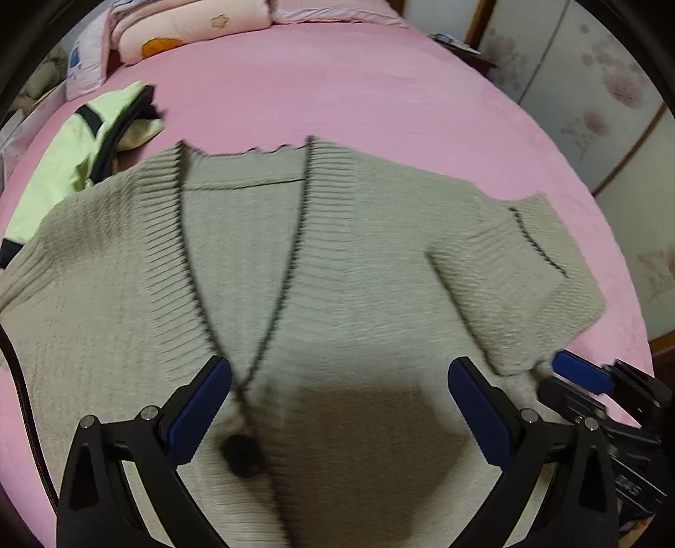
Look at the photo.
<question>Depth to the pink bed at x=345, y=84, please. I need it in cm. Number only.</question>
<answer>34.9</answer>
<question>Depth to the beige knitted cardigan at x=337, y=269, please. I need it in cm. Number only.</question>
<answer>18.9</answer>
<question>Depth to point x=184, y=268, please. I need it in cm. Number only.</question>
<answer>18.2</answer>
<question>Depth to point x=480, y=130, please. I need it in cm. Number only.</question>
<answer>33.2</answer>
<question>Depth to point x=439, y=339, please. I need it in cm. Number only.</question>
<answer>17.2</answer>
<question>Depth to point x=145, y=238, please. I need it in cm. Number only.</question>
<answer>18.8</answer>
